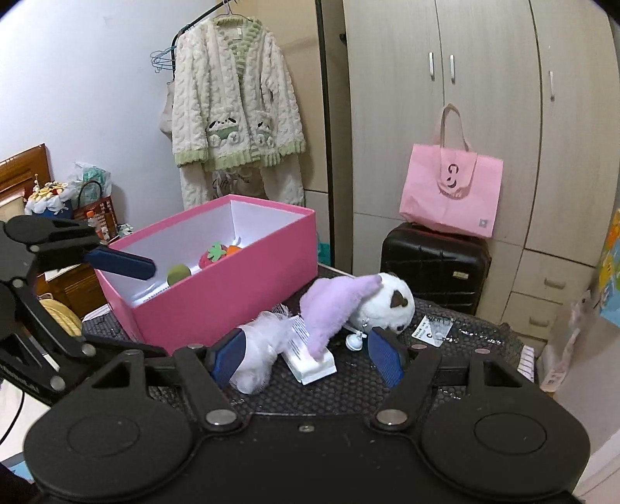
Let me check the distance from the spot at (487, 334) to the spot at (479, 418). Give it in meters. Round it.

0.33

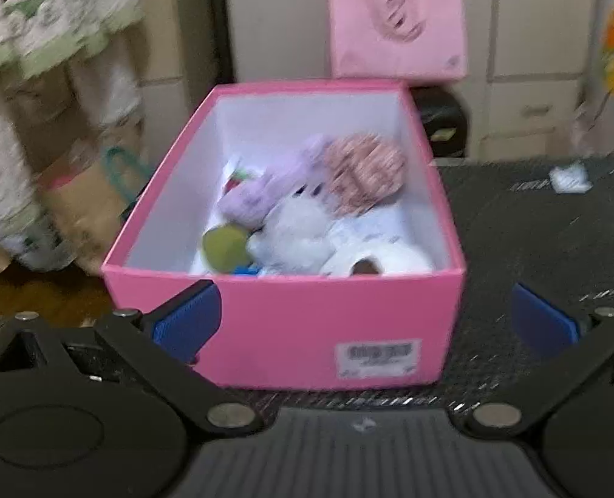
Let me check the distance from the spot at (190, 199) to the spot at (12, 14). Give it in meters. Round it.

0.65

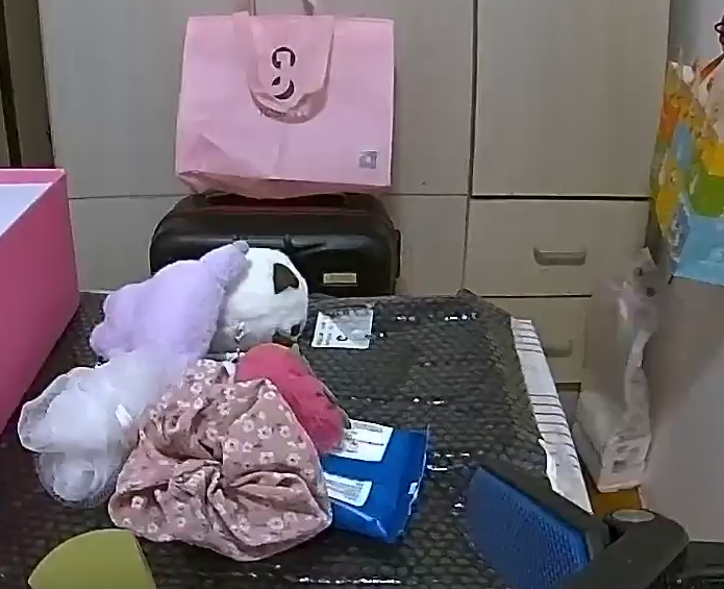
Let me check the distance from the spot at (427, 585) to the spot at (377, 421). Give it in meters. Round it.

0.13

